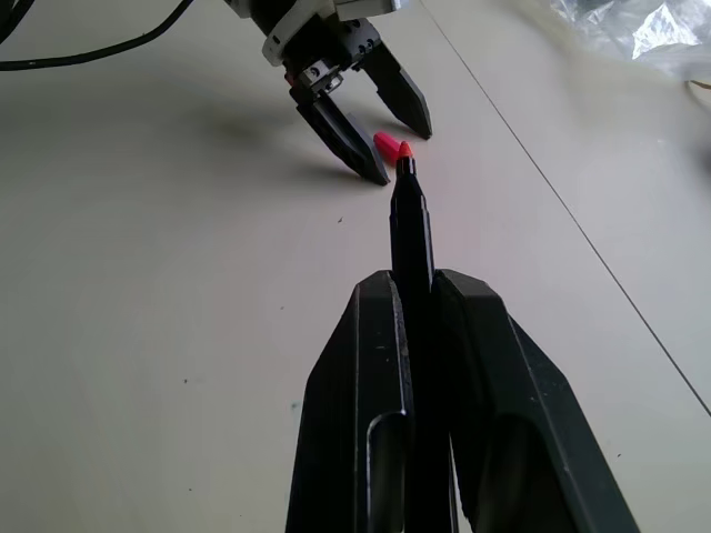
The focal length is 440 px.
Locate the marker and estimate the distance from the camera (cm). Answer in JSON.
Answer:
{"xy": [412, 228], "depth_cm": 9.7}

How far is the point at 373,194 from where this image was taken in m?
0.295

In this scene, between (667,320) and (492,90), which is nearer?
(667,320)

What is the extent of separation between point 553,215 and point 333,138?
0.553 ft

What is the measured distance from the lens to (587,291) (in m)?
0.279

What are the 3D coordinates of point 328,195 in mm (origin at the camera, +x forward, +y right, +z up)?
(289, -14, 46)

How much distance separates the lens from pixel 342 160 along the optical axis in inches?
11.73

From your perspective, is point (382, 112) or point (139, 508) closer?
point (139, 508)

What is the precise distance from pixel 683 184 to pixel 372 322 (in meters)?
0.407

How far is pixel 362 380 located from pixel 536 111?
15.83 inches

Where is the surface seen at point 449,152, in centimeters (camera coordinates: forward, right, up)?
(34.1, 7.7, 8.8)

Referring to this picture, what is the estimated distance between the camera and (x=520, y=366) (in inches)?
2.48

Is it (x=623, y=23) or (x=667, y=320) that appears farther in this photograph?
(x=623, y=23)

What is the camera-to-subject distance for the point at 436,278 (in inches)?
3.52

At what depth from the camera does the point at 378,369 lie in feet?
0.204

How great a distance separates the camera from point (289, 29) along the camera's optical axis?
26.2cm

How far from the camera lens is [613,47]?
458 mm

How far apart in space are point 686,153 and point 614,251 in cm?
16.5
